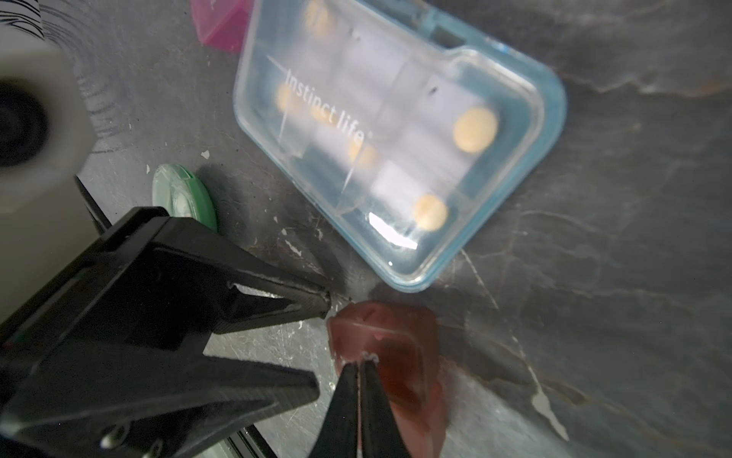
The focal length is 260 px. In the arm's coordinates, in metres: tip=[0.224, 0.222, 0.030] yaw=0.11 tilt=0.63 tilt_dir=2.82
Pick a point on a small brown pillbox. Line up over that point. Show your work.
Small brown pillbox: pixel (390, 349)
Spot straight below the gripper: (392, 336)
Gap right in the image ≈ 0.009 m
Gap up in the image ≈ 0.011 m, after correcting for the viewing angle (in raw pixels, the point is below the landing spot)
Image right, in the arm's axes = (cos(yaw), sin(yaw)) = (cos(0.11), sin(0.11)) = (0.994, 0.110)
Image up, in the arm's axes = (-sin(yaw), cos(yaw)) = (-0.110, 0.994)
Move = gap right · image right + gap up · image up = 0.009 · (0.994, 0.110) + 0.011 · (-0.110, 0.994) = (0.008, 0.012) m
Target = tip + move = (0.224, 0.222) + (0.008, 0.012) = (0.232, 0.234) m
Length of the move = √(0.008² + 0.012²) = 0.014 m
Lined up before the move (within 0.02 m)? 0.014 < 0.02, so yes
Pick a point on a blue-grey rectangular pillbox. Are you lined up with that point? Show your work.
Blue-grey rectangular pillbox: pixel (395, 151)
Spot straight below the gripper: (392, 336)
Gap right in the image ≈ 0.002 m
Gap up in the image ≈ 0.075 m
Image right, in the arm's axes = (cos(yaw), sin(yaw)) = (cos(0.11), sin(0.11)) = (0.994, 0.110)
Image up, in the arm's axes = (-sin(yaw), cos(yaw)) = (-0.110, 0.994)
Move = gap right · image right + gap up · image up = 0.002 · (0.994, 0.110) + 0.075 · (-0.110, 0.994) = (-0.006, 0.075) m
Target = tip + move = (0.224, 0.222) + (-0.006, 0.075) = (0.218, 0.297) m
Length of the move = √((-0.006)² + 0.075²) = 0.075 m
Lined up (within 0.02 m)? 0.075 ≥ 0.02, so no
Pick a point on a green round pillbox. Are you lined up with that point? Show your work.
Green round pillbox: pixel (185, 194)
Spot straight below the gripper: (392, 336)
Gap right in the image ≈ -0.145 m
Gap up in the image ≈ 0.053 m
Image right, in the arm's axes = (cos(yaw), sin(yaw)) = (cos(0.11), sin(0.11)) = (0.994, 0.110)
Image up, in the arm's axes = (-sin(yaw), cos(yaw)) = (-0.110, 0.994)
Move = gap right · image right + gap up · image up = -0.145 · (0.994, 0.110) + 0.053 · (-0.110, 0.994) = (-0.150, 0.037) m
Target = tip + move = (0.224, 0.222) + (-0.150, 0.037) = (0.074, 0.259) m
Length of the move = √((-0.150)² + 0.037²) = 0.154 m
Lined up (within 0.02 m)? 0.154 ≥ 0.02, so no
